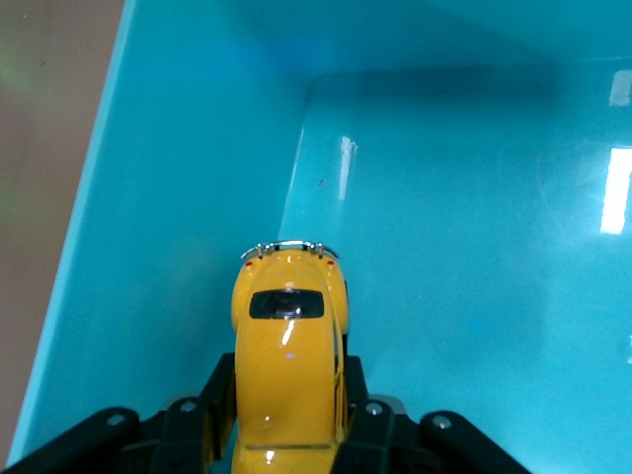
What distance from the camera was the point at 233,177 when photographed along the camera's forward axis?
0.154m

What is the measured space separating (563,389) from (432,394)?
0.149 feet

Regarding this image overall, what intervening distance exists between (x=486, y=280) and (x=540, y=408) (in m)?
0.048

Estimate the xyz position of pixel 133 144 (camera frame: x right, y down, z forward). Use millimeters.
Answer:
(-55, -28, 114)

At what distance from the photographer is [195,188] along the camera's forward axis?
0.448 ft

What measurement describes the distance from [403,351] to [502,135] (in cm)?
9.7

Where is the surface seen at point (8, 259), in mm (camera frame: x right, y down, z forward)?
(-235, 16, 287)

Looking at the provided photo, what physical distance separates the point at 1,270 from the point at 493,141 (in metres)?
0.345

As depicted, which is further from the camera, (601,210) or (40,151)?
(40,151)

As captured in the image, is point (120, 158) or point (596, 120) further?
point (596, 120)

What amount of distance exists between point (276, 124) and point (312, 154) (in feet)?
0.076

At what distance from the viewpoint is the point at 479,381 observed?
0.144 m

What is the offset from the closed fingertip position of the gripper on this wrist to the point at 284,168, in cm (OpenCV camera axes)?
(-0.5, -9.4, 2.1)

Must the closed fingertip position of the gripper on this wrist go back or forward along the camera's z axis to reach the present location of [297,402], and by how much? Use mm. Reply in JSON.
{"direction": "back", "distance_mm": 41}

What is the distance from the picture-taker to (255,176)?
16.6cm

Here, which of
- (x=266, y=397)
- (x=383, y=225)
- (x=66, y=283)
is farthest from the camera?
(x=383, y=225)

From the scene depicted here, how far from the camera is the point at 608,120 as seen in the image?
0.463 ft

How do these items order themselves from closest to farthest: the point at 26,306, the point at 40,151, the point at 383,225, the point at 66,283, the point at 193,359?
the point at 66,283 → the point at 193,359 → the point at 383,225 → the point at 26,306 → the point at 40,151

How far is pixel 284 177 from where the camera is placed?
0.608ft

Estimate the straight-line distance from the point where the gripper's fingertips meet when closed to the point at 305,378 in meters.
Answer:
0.042

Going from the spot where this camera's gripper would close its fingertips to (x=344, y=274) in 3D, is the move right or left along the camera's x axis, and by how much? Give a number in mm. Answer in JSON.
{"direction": "right", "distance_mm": 22}

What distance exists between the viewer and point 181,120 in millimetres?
128

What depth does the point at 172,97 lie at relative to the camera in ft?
0.405

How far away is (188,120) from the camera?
0.130m

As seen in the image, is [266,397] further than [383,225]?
No

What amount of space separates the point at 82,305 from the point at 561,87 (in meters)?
0.184

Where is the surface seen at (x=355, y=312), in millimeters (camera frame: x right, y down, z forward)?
(16, 32, 168)
